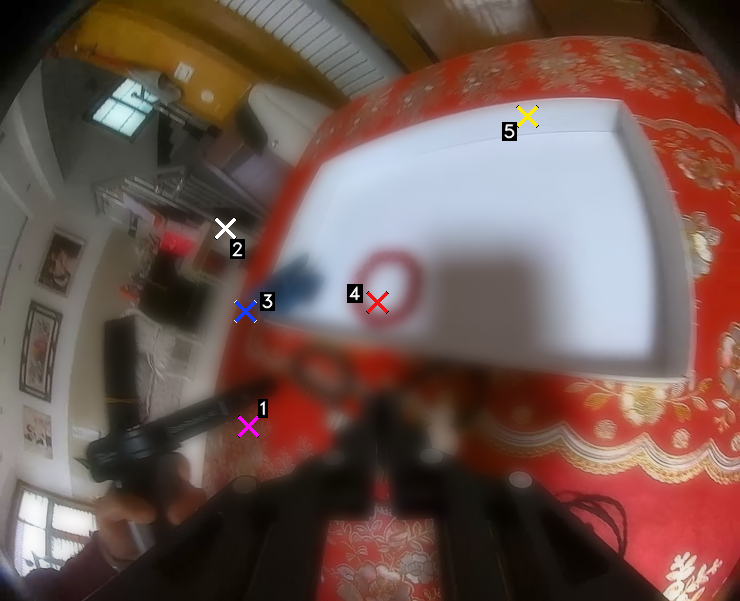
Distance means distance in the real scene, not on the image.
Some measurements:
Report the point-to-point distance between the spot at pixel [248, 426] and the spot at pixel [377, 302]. Best guess: 21.6 cm.
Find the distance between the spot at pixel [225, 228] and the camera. It's roughly 210.3 cm from the lens.
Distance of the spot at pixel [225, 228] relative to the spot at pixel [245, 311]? approx 219.5 cm
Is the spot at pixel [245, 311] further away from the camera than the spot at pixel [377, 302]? yes
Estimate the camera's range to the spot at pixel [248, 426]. Maybe 29.9 cm.
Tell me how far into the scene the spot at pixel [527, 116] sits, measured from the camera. About 16.7 cm.
